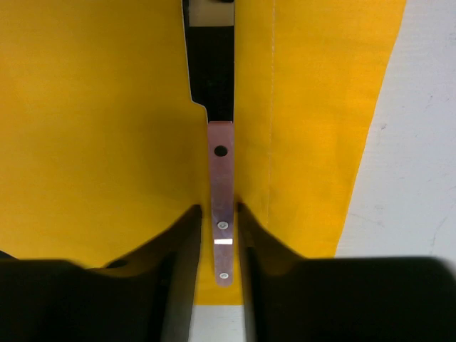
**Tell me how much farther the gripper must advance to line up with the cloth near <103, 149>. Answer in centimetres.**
1.0cm

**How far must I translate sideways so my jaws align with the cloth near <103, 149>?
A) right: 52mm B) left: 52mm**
B) left: 52mm

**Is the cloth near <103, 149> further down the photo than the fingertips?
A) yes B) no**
B) no

